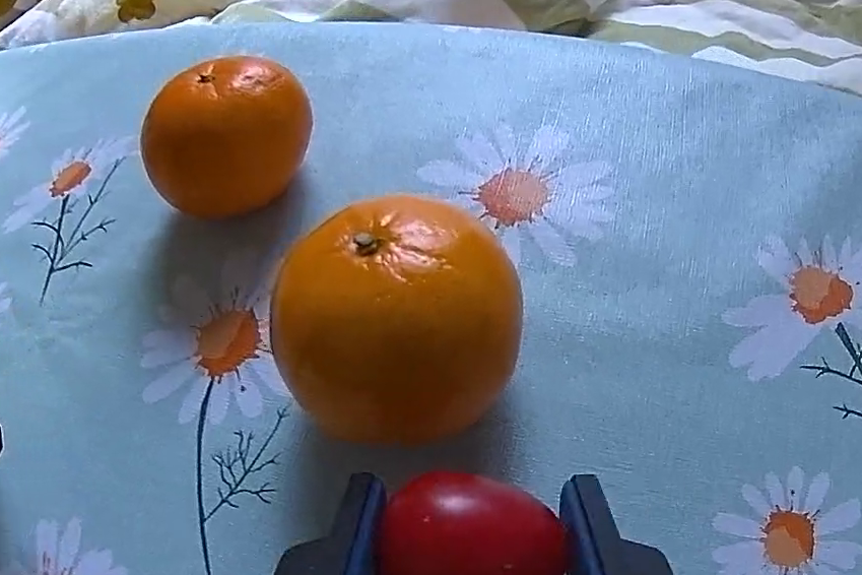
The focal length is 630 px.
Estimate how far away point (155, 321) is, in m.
0.182
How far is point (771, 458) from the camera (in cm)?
14.2
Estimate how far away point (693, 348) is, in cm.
15.9
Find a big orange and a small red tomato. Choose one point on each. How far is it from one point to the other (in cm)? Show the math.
Big orange: at (396, 318), depth ≈ 11.9 cm
Small red tomato: at (472, 550), depth ≈ 10.2 cm
Offset across the image ≈ 4.2 cm
Depth offset = 11.9 − 10.2 = 1.7 cm
Total distance = √(offset across the image² + depth offset²) = √(4.2² + 1.7²) = 4.5 cm
